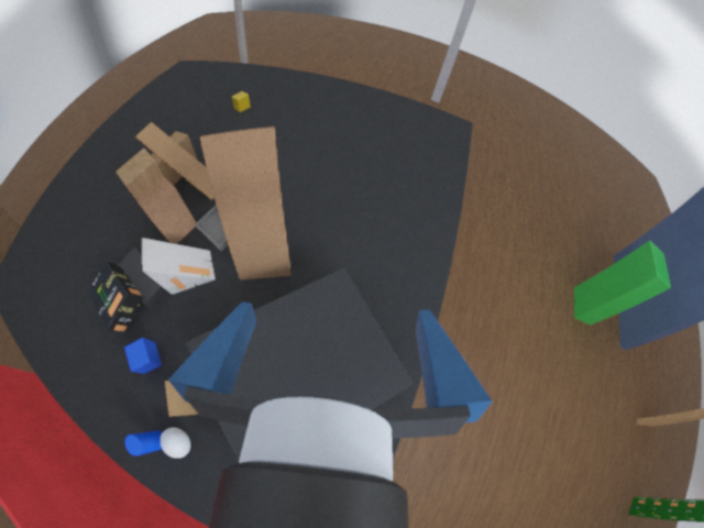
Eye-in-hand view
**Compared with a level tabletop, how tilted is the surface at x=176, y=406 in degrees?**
58°

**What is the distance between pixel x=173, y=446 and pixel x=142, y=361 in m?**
0.123 m

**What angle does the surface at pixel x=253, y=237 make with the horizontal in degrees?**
71°

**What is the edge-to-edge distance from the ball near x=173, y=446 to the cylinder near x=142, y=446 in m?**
0.006 m

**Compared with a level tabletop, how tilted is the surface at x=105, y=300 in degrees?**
13°

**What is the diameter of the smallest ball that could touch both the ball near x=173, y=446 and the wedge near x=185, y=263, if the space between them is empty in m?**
0.204 m

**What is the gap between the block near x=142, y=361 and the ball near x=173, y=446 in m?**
0.093 m

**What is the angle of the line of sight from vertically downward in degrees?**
26°

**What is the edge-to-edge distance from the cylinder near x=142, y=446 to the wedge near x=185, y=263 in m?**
0.215 m

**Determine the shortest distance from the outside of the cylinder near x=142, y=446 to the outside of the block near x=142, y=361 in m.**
0.089 m

